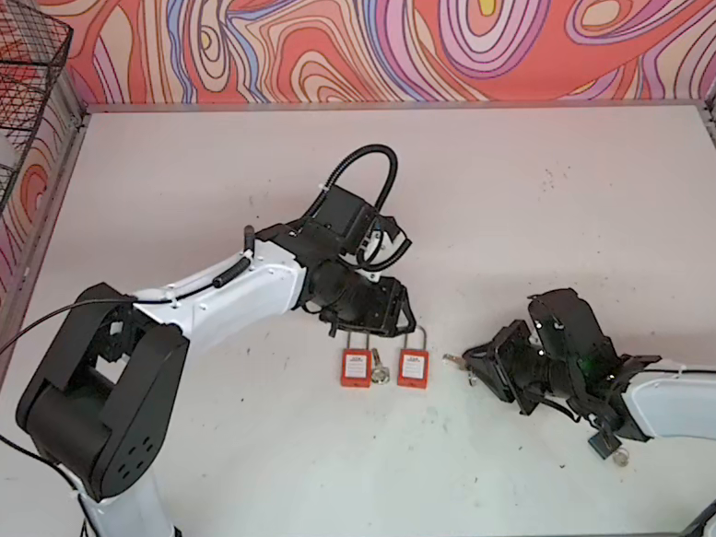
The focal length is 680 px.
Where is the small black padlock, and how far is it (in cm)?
(604, 443), 85.0 cm
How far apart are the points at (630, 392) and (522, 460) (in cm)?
25.3
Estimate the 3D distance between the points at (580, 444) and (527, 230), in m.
0.329
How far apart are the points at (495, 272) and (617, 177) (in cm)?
29.8
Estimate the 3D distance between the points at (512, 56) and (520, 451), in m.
0.670
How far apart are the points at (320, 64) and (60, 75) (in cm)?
44.8
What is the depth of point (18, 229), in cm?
107.8
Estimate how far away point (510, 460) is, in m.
0.841
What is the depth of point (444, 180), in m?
1.137
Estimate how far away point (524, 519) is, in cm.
80.9
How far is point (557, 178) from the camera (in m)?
1.138
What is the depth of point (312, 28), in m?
1.153
